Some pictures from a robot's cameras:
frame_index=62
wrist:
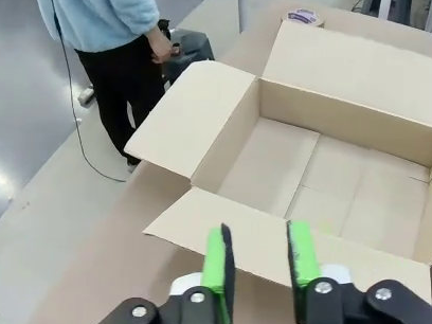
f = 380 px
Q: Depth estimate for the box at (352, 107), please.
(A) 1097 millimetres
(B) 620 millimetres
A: B
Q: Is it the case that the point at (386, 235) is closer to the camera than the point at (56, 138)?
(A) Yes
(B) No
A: A
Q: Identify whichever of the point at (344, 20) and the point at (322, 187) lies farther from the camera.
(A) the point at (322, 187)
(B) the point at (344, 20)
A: B
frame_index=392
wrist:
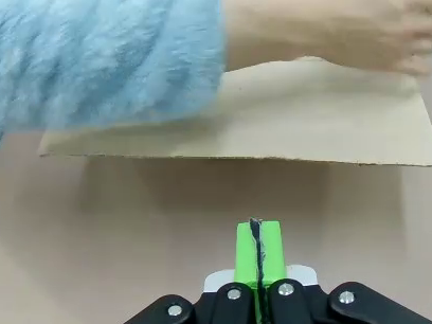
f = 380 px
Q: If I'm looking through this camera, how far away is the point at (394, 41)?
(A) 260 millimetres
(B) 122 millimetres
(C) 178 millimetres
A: A
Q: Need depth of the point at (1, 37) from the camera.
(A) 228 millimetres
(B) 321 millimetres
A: A
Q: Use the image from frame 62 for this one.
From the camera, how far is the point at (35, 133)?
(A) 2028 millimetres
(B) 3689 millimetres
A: A
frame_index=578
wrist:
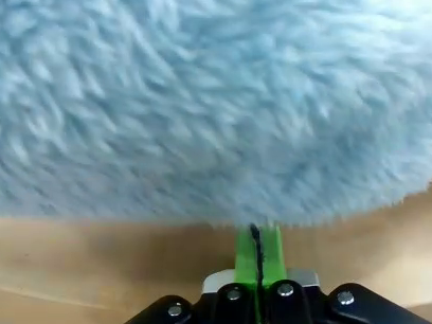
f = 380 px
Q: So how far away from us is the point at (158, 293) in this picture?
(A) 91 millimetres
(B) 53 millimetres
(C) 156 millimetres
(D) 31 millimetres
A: C
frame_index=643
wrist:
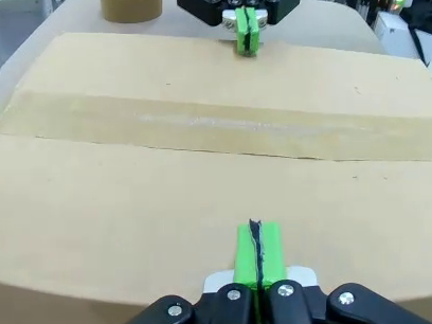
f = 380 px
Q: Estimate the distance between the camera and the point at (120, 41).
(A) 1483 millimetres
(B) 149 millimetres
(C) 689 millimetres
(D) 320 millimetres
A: D
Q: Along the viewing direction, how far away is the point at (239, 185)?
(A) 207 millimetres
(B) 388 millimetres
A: A
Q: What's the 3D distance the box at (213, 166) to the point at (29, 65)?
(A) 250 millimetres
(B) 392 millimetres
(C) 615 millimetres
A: B
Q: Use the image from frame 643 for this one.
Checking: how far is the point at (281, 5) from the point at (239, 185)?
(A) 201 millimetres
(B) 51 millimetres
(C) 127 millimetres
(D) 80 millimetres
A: A
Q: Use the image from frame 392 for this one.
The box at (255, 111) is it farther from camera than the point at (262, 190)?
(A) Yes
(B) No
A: B
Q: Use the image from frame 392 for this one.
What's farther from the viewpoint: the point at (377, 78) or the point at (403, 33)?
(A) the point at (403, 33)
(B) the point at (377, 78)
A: B
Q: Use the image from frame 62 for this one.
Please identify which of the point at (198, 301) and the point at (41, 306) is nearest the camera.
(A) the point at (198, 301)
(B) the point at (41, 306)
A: A
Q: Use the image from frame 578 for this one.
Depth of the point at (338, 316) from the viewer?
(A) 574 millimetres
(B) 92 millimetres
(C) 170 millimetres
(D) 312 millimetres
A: B
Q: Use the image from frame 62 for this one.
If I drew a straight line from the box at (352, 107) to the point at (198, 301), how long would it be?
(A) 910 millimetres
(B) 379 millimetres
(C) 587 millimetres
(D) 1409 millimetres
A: C
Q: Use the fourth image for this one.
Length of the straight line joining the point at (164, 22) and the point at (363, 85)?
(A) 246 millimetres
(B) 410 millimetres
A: B
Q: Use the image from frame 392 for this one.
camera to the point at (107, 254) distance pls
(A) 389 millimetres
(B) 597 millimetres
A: A
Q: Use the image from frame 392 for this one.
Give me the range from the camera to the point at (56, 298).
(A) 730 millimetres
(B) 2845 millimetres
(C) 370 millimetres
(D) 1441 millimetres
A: C
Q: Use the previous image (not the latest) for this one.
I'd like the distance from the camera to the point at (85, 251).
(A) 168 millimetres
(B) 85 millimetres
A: A
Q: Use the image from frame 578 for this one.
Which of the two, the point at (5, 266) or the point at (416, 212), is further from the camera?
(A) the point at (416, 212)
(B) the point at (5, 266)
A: A
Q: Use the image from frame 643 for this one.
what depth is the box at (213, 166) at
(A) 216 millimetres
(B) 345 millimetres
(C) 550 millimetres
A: A
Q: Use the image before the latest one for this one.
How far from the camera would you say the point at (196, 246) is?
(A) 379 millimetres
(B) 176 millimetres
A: B
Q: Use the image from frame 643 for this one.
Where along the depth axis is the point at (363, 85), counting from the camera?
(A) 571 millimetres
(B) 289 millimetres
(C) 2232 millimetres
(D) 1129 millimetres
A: B
